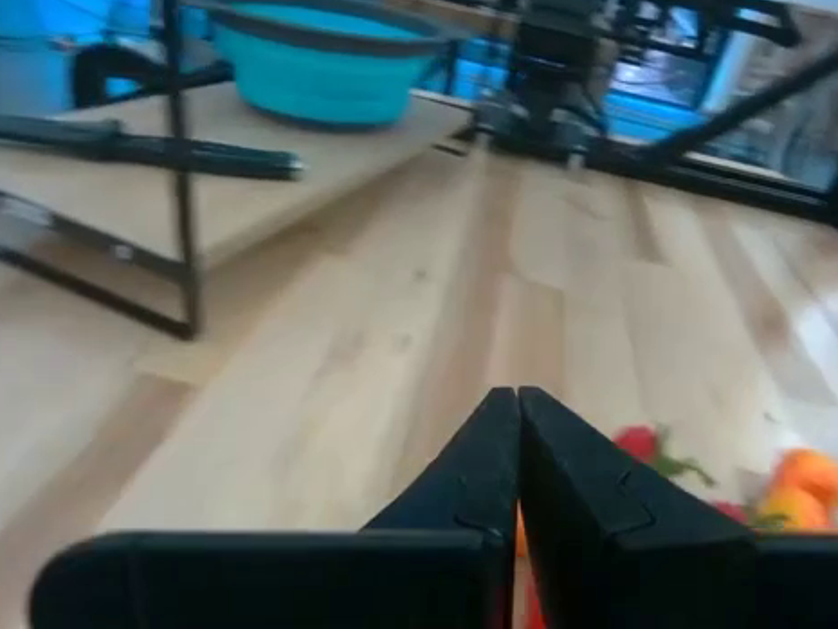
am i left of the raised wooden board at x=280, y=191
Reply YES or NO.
NO
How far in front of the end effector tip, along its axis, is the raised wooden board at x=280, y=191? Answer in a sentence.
The remaining forward travel before the fingers are even with the raised wooden board at x=280, y=191 is 26.8 centimeters.
